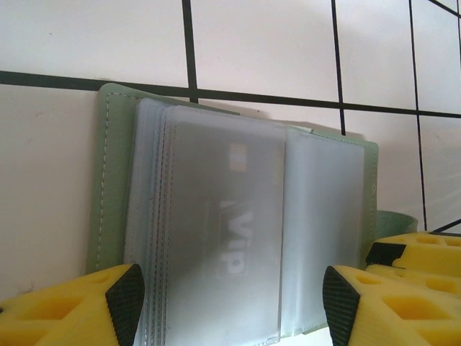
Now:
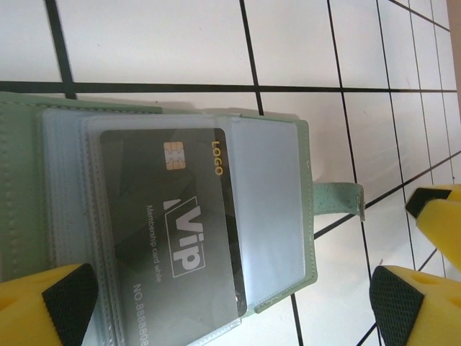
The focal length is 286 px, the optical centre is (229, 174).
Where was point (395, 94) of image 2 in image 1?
out of view
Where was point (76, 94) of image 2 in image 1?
[198, 99]
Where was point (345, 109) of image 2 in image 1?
[419, 132]
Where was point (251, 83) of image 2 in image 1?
[336, 100]
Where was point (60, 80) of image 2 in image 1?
[187, 86]
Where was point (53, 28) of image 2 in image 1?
[187, 42]
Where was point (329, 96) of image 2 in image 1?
[405, 117]
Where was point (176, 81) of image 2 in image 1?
[274, 94]
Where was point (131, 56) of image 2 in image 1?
[241, 69]
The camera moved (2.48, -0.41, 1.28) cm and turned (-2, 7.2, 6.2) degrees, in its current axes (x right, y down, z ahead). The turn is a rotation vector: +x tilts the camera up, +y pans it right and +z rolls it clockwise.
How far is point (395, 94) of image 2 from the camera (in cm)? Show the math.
Match in image 1: out of view, so can't triangulate
Depth by eye: about 30.3 cm
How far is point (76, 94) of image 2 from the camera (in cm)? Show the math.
Match in image 1: (198, 99)
Lens distortion: small
Corrected for the turn = (198, 99) rotated by (2, -7.2, -6.2) degrees = (152, 92)
Disparity in x = 152 - 76 = 76 px
Pixels from centre = 152 - 229 = -77 px
Depth = (focal length * move right - pixels from centre * move ahead) / disparity = (286 * 2.48 - (-77) * 1.28) / 76 = (709.28 - (-98.56)) / 76 = 807.84 / 76 = 10.6 cm
